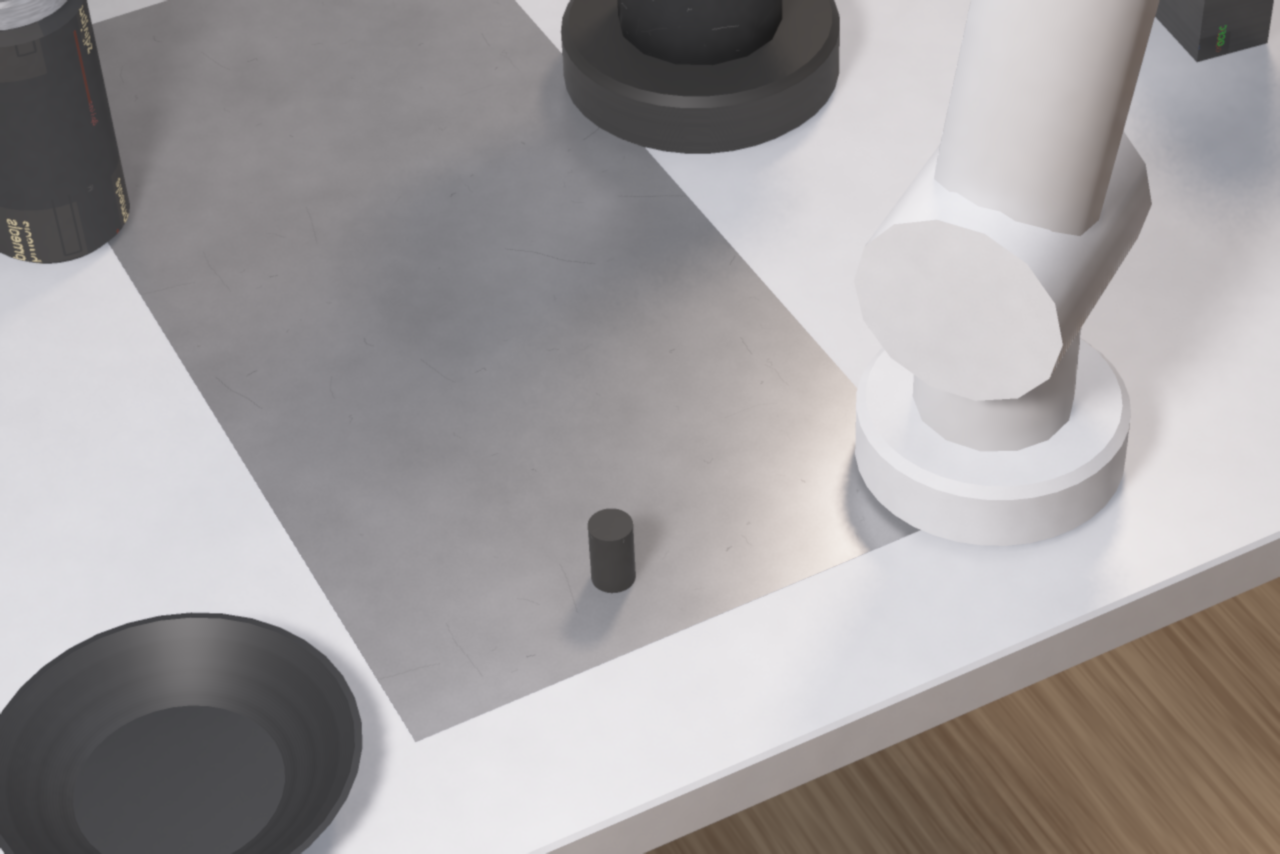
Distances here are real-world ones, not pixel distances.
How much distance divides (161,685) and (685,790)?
8.47 inches

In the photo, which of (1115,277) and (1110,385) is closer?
(1110,385)

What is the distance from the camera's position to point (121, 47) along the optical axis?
1428 mm

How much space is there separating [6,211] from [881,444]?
43.0cm

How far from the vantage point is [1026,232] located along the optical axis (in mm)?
1048

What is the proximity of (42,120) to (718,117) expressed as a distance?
0.320 m

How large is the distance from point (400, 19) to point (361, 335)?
0.817ft

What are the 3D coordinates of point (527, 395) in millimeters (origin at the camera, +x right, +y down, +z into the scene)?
(-50, -14, 1224)

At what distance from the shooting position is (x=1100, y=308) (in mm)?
1254

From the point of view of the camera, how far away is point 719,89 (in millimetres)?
1325

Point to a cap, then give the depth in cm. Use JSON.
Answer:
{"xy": [611, 550], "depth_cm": 111.7}

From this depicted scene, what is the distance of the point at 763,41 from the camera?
1348mm

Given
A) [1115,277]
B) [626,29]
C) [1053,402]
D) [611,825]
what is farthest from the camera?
[626,29]

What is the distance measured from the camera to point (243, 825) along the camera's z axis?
3.443 feet

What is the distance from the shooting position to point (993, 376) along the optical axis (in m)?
1.086

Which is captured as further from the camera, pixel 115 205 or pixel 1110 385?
pixel 115 205

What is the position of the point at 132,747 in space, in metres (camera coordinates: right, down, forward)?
(-0.200, 0.126, 1.079)

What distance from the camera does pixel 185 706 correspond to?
1.094 m
